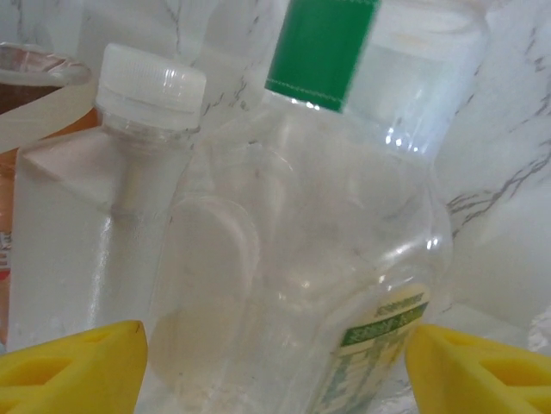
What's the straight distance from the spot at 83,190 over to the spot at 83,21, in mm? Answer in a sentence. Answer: As the crow flies, the spot at 83,190 to the spot at 83,21 is 97 mm.
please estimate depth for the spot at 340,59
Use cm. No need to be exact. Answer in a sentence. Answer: From where the picture was taken, the spot at 340,59 is about 10 cm away.
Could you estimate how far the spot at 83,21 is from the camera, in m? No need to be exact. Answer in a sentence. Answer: The range from the camera to the spot at 83,21 is 0.15 m.
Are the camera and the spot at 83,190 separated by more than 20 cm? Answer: no
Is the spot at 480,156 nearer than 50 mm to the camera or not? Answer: no
